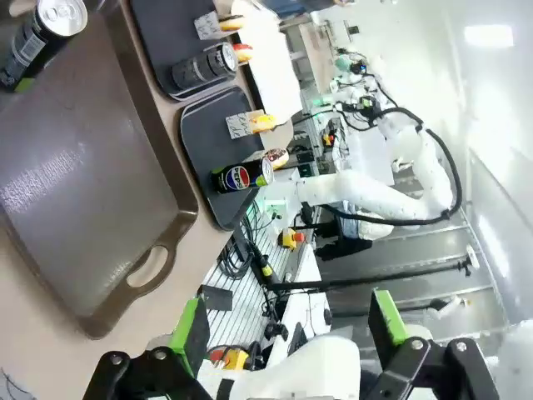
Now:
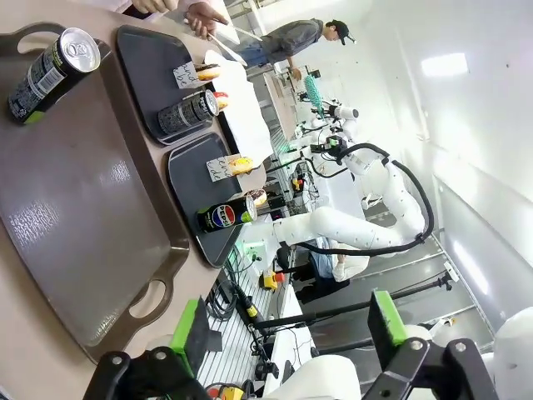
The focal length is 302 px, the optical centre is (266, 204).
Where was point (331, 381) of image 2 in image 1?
[329, 366]
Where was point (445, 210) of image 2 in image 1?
[475, 183]
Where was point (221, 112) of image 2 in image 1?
[244, 65]
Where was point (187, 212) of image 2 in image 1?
[199, 172]
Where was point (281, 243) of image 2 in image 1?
[302, 203]
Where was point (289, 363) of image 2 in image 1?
[300, 326]
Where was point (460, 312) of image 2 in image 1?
[477, 291]
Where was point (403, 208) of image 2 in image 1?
[432, 180]
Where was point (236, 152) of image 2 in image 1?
[261, 107]
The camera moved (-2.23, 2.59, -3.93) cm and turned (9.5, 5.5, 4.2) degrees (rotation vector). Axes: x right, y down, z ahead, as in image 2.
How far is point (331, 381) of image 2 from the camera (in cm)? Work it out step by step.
Match in image 1: (329, 366)
Lens distortion: too large to triangulate
Depth: about 39.1 cm
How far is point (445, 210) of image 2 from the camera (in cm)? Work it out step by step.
Match in image 1: (475, 183)
Lens distortion: too large to triangulate
Depth: about 352.4 cm
